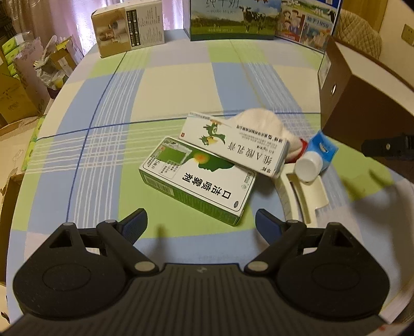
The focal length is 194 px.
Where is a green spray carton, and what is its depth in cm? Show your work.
Position in the image: (196, 180)
Endpoints: (147, 157), (246, 201)
Apparent span = sqrt((246 - 147)^2 + (201 - 157)^2) = 108 px
Actual span ≈ 11.2 cm
Depth = focal length * actual span / apparent span = 194 * 11.2 / 108 = 20.1 cm
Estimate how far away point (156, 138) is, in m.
0.262
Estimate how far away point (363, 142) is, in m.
0.157
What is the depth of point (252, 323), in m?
0.036
